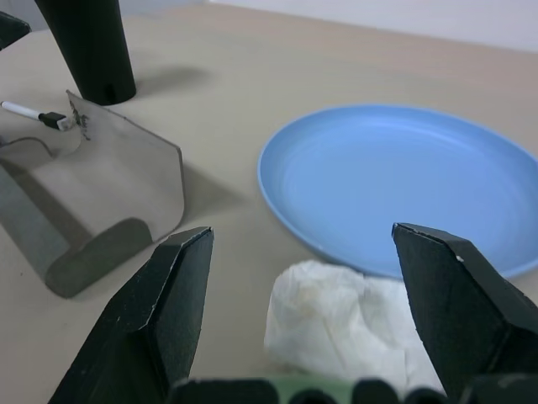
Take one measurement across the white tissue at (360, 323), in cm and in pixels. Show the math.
Actual size ≈ 4.4 cm
Edge pixels: (349, 379), (370, 277)
Size in pixels = sqrt((370 - 349)^2 + (379 - 277)^2) = 104 px
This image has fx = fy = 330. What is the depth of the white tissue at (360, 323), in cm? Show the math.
Depth = focal length * actual size / size in pixels = 330 * 4.4 / 104 = 14.0 cm
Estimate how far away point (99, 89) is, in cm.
35.3
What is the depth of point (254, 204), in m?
0.23
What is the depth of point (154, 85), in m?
0.40
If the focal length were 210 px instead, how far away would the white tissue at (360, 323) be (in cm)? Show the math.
Depth = focal length * actual size / size in pixels = 210 * 4.4 / 104 = 8.9 cm
